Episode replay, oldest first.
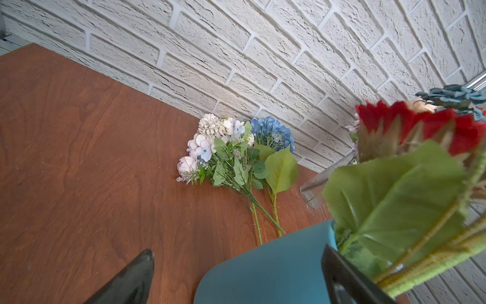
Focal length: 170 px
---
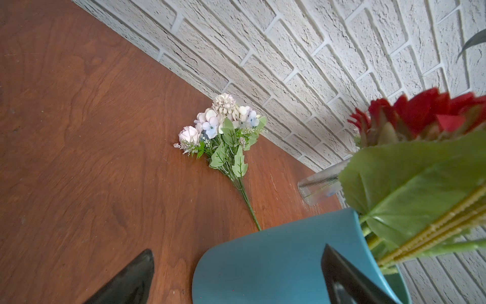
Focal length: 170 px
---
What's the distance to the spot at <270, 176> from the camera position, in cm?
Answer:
50 centimetres
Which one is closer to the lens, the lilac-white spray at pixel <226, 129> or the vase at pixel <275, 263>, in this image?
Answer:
the vase
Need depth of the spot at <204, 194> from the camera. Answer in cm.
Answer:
32 centimetres
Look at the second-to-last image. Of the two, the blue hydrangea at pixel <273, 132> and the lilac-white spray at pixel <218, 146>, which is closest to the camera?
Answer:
the lilac-white spray
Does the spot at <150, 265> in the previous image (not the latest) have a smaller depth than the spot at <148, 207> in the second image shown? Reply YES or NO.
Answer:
YES
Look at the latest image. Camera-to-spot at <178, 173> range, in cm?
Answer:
30 centimetres
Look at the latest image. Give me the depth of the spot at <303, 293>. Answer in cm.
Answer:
13 centimetres
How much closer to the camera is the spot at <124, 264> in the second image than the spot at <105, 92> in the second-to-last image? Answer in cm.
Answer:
18 centimetres
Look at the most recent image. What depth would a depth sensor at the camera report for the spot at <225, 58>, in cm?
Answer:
45 centimetres
